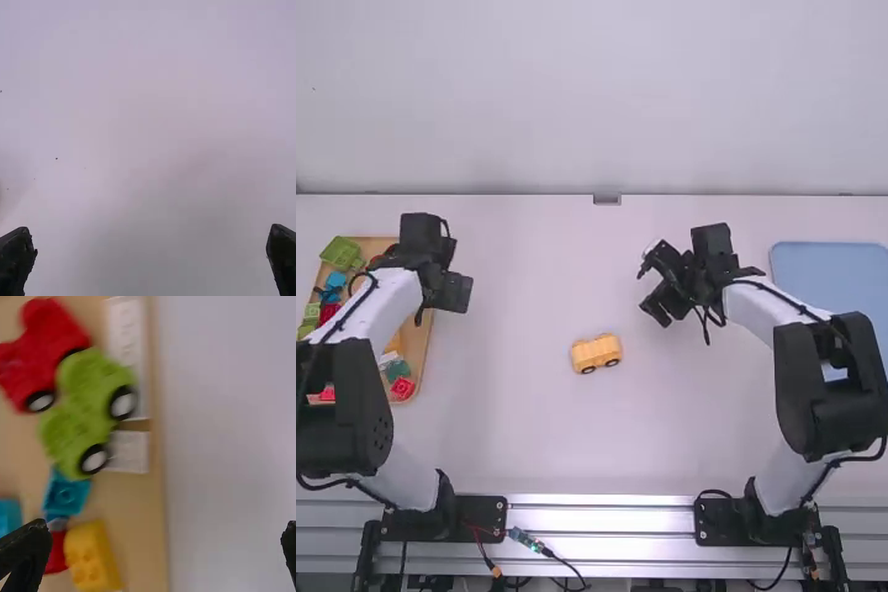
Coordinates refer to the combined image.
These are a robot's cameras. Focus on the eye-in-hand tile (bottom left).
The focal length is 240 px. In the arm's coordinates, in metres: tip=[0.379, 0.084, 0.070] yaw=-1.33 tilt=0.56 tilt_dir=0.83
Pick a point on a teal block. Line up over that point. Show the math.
Teal block: at (65, 492)
Going straight down, the gripper lands at: (207, 490)
Gap right in the image ≈ -0.116 m
Gap up in the image ≈ -0.003 m
Image right, in the arm's axes = (cos(yaw), sin(yaw)) = (cos(-1.33), sin(-1.33)) = (0.238, -0.971)
Image up, in the arm's axes = (-sin(yaw), cos(yaw)) = (0.971, 0.238)
Move = gap right * image right + gap up * image up = -0.116 * (0.238, -0.971) + (-0.003) * (0.971, 0.238) = (-0.031, 0.112) m
Target = tip + move = (0.379, 0.084) + (-0.031, 0.112) = (0.348, 0.196) m
Length of the move = sqrt((-0.031)^2 + 0.112^2) = 0.116 m
Already lined up (within 0.02 m)? 0.116 >= 0.02, so no
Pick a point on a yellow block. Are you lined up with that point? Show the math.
Yellow block: at (92, 557)
Going straight down, the gripper lands at: (207, 490)
Gap right in the image ≈ -0.091 m
Gap up in the image ≈ -0.056 m
Image right, in the arm's axes = (cos(yaw), sin(yaw)) = (cos(-1.33), sin(-1.33)) = (0.238, -0.971)
Image up, in the arm's axes = (-sin(yaw), cos(yaw)) = (0.971, 0.238)
Move = gap right * image right + gap up * image up = -0.091 * (0.238, -0.971) + (-0.056) * (0.971, 0.238) = (-0.076, 0.075) m
Target = tip + move = (0.379, 0.084) + (-0.076, 0.075) = (0.303, 0.159) m
Length of the move = sqrt((-0.076)^2 + 0.075^2) = 0.107 m
Lined up (within 0.02 m)? 0.107 >= 0.02, so no
